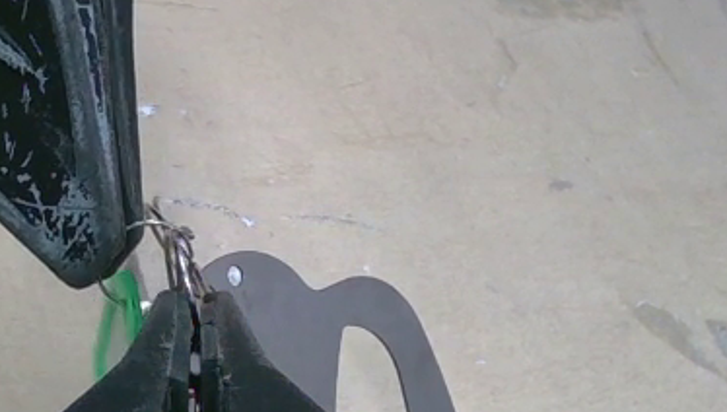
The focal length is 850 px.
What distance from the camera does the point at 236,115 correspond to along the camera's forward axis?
30.1cm

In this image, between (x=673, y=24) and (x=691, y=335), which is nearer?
(x=691, y=335)

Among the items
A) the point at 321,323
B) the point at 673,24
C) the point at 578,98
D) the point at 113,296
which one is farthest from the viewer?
the point at 673,24

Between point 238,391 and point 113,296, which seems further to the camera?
point 113,296

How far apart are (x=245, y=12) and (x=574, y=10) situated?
16.0 cm

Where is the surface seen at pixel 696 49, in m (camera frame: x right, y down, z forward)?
(0.149, -0.072, 0.423)

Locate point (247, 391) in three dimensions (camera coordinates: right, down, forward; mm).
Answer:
(-13, 21, 95)

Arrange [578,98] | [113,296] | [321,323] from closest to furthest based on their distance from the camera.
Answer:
[113,296] → [321,323] → [578,98]

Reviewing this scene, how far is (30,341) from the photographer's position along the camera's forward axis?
22.3 cm

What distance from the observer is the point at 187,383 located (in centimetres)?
10.0

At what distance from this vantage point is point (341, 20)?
1.153 ft

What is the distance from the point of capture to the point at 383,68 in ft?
1.12

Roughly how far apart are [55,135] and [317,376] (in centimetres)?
13.8

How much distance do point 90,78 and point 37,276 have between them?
124 millimetres

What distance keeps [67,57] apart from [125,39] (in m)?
0.02

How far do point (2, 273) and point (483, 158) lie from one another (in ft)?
0.59

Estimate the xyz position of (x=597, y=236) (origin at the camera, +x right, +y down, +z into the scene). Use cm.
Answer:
(8.2, 1.1, 32.5)

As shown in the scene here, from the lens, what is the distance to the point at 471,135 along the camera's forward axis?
0.34 meters

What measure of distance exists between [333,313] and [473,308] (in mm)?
49

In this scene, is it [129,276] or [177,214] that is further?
[177,214]

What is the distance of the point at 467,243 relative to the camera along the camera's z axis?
0.987ft

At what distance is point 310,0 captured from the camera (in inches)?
13.86

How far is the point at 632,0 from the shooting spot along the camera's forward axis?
431 mm
